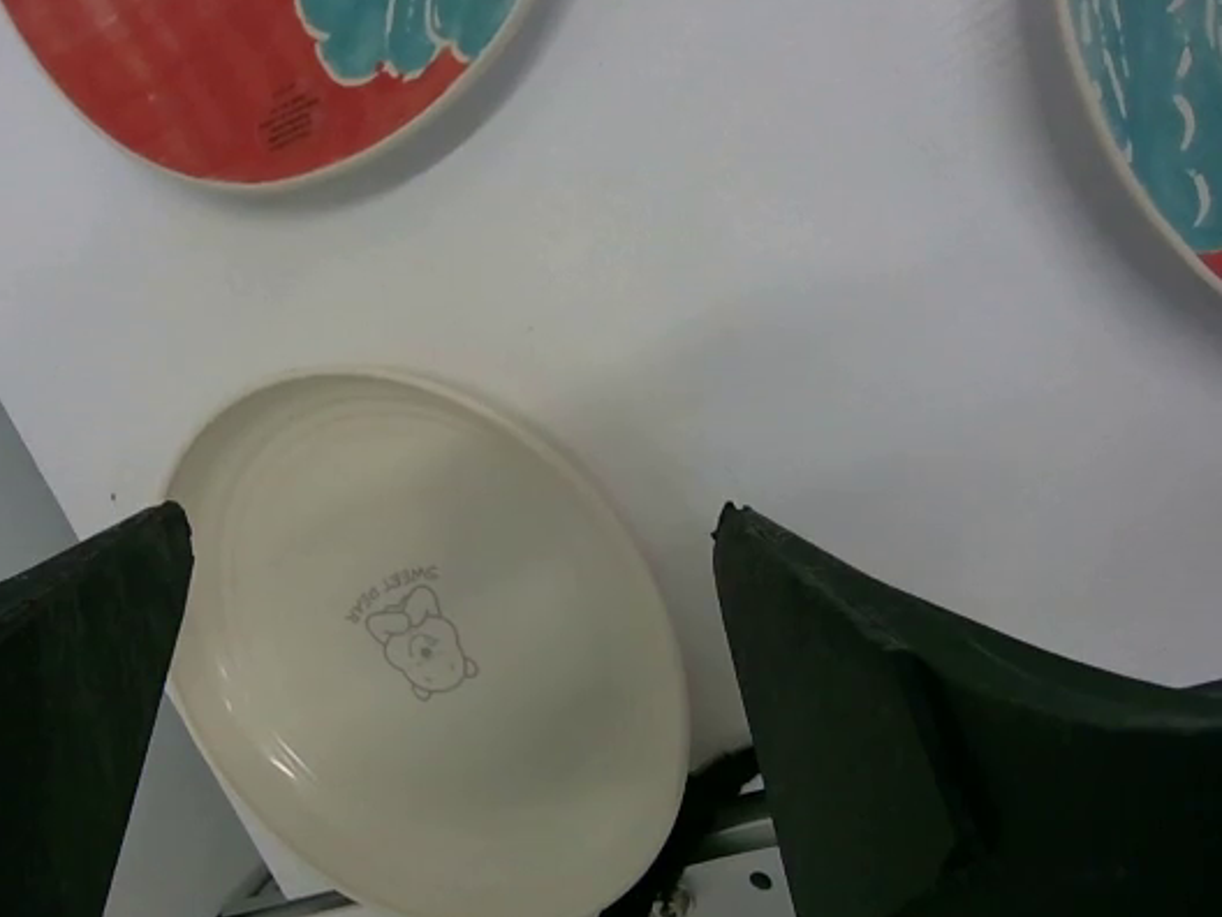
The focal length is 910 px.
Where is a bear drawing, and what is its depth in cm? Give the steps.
Pixel: (422, 642)
Endpoints: (397, 604), (447, 688)
Span in pixels = sqrt((447 - 397)**2 + (688 - 604)**2) = 98 px
Physical span ~ 3.3 cm
Depth = focal length * physical span / span in pixels = 910 * 3.3 / 98 = 30.6 cm
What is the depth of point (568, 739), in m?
0.29
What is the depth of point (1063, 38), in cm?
17.4
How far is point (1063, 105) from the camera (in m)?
0.19
